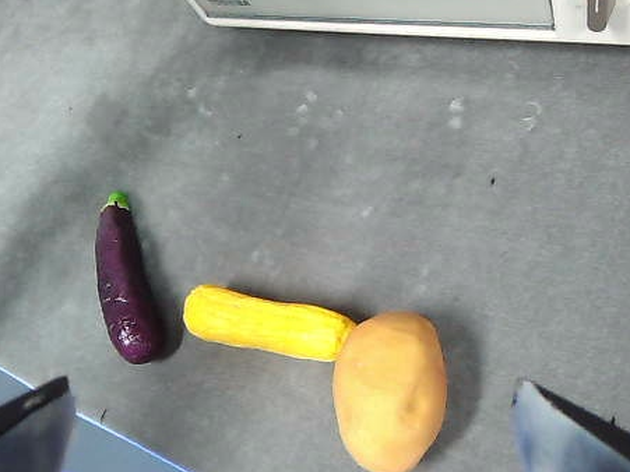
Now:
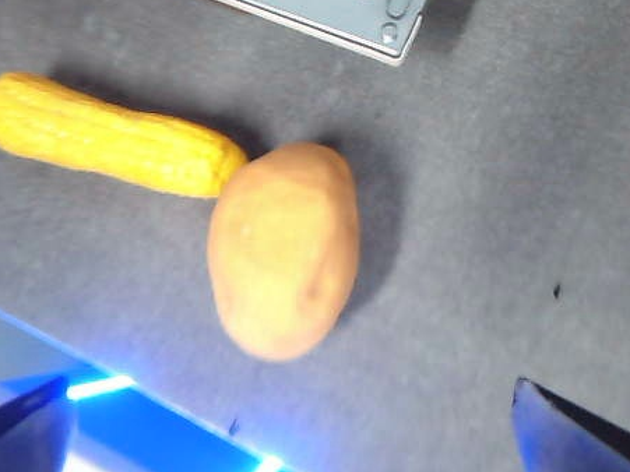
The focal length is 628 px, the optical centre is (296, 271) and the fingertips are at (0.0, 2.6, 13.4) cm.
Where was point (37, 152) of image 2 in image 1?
[215, 333]
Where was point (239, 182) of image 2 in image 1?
[355, 333]
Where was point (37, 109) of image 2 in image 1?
[219, 304]
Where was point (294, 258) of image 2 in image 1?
[395, 380]
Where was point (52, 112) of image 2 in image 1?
[230, 305]
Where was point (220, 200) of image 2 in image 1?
[341, 354]
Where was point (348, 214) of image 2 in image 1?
[435, 356]
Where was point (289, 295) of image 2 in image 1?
[393, 408]
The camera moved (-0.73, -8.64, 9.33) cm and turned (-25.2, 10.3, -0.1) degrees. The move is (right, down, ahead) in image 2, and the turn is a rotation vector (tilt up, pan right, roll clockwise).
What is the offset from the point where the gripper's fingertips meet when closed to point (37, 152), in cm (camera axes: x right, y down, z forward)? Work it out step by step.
In image 1: (215, 333)
Lens distortion: small
Corrected for the turn = (215, 333) rotated by (25.2, -10.3, 0.1) degrees = (86, 43)
Disparity in y = 43 - 152 = -109 px
Pixels from centre = 43 - 271 = -228 px
Depth = (focal length * move down - pixels from centre * move ahead) / disparity = (628 * (-8.64) - (-228) * 9.33) / (-109) = (-5425.92 - (-2127.24)) / (-109) = -3298.68 / (-109) = 30.3 cm
Right of the camera = (x - centre x) * depth / focal length = (37 - 296) * 30.3 / 628 = -12.5 cm
Down from the camera = (y - centre y) * depth / focal length = (152 - 271) * 30.3 / 628 = -5.7 cm
Offset = (right, down, depth) - fingertips = (-12.5, -5.7, 30.3) - (0.0, 2.6, 13.4) = (-12.5, -8.3, 16.9) cm
Is that point where the fingertips would close? no
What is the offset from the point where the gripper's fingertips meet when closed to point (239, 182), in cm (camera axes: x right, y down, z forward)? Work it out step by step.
In image 1: (355, 333)
Lens distortion: small
Corrected for the turn = (355, 333) rotated by (25.2, -10.3, 0.1) degrees = (240, 47)
Disparity in y = 47 - 182 = -135 px
Pixels from centre = 47 - 271 = -224 px
Depth = (focal length * move down - pixels from centre * move ahead) / disparity = (628 * (-8.64) - (-224) * 9.33) / (-135) = (-5425.92 - (-2089.92)) / (-135) = -3336 / (-135) = 24.7 cm
Right of the camera = (x - centre x) * depth / focal length = (239 - 296) * 24.7 / 628 = -2.2 cm
Down from the camera = (y - centre y) * depth / focal length = (182 - 271) * 24.7 / 628 = -3.5 cm
Offset = (right, down, depth) - fingertips = (-2.2, -3.5, 24.7) - (0.0, 2.6, 13.4) = (-2.2, -6.1, 11.3) cm
Is that point where the fingertips would close? no
